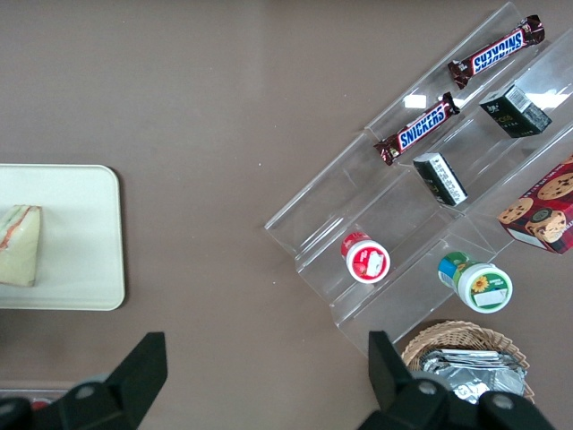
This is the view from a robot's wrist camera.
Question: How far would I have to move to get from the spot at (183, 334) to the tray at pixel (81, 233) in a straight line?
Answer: Around 249 millimetres.

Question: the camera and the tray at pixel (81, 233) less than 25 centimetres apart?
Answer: No.

